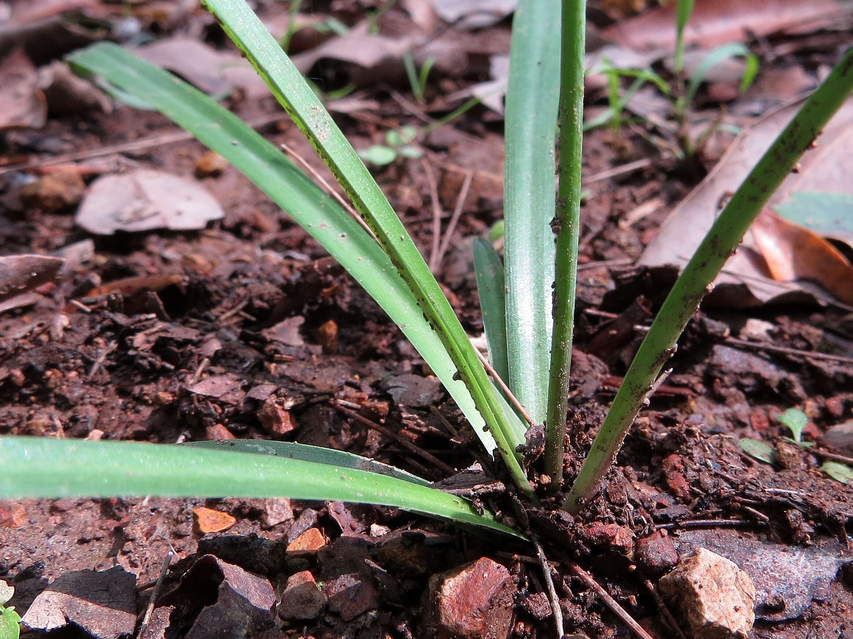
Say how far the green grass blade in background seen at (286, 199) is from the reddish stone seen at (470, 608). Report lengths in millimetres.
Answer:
77 millimetres
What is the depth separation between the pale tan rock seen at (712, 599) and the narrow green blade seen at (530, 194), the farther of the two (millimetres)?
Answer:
32 millimetres
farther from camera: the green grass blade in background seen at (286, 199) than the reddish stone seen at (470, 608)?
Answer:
Yes
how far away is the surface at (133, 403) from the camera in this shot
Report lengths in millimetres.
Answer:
179 millimetres
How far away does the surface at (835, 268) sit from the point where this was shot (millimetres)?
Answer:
203 millimetres
